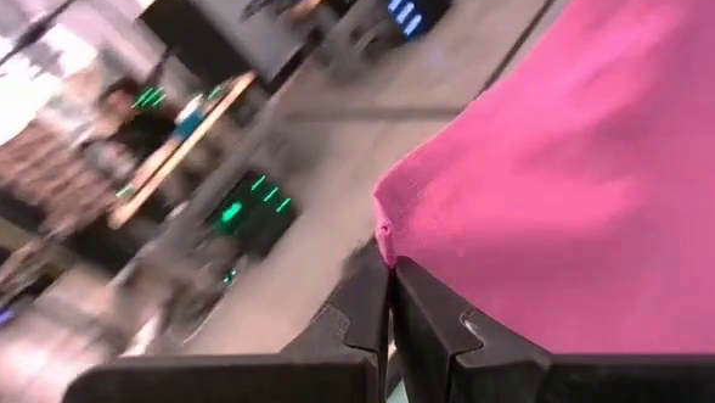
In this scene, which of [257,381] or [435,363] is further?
[435,363]

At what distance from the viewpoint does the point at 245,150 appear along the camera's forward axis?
10.296 feet

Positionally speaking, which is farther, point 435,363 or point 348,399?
point 435,363

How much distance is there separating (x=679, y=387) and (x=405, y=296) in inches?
2.06

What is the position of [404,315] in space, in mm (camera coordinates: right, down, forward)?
(10, 25, 86)

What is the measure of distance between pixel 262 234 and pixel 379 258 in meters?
2.944

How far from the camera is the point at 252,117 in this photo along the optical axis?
3.199 metres

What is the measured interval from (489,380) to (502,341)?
0.67 inches

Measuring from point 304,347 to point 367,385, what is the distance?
0.081 feet

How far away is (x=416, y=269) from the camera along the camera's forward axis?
96 mm

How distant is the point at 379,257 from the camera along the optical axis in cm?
10.6

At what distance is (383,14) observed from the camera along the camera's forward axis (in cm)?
392.8

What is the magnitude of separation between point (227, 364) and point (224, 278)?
129.12 inches

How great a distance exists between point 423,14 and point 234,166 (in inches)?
94.15

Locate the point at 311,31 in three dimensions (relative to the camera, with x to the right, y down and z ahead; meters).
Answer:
(-0.452, -1.673, 3.882)

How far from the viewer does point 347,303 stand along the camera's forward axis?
0.249 ft

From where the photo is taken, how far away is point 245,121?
10.388ft

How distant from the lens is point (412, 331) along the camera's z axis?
8.0 cm

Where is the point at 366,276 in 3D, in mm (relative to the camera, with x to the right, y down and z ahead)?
(2, 17, 91)

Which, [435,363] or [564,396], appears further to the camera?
[435,363]

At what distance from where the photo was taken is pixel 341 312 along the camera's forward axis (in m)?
0.072
